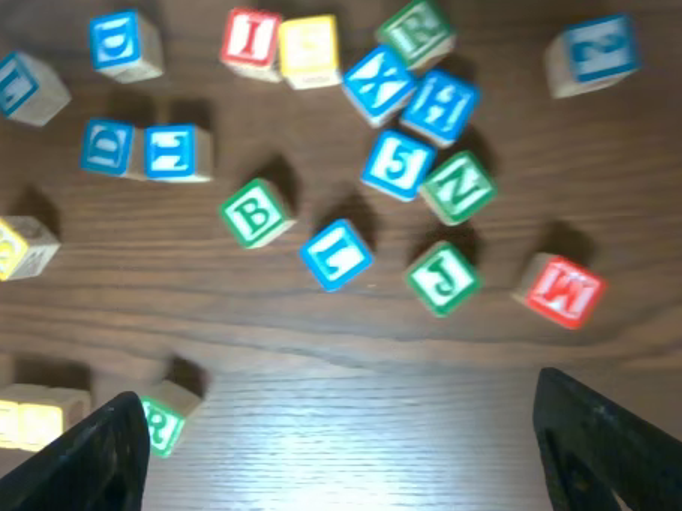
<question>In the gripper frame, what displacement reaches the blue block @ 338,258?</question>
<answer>The TCP reaches the blue block @ 338,258 after a tool-frame translation of 6 millimeters right, 49 millimeters down and 171 millimeters forward.</answer>
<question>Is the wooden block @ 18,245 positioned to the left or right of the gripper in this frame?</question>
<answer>Left!</answer>
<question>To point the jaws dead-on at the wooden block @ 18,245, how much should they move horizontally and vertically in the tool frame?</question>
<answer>The sideways and vertical offset from the gripper's axis to the wooden block @ 18,245 is 192 millimeters left and 55 millimeters down.</answer>
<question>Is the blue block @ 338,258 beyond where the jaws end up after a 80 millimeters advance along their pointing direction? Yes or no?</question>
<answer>Yes.</answer>
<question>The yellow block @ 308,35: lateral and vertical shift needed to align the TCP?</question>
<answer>The move is 11 millimeters left and 64 millimeters up.</answer>
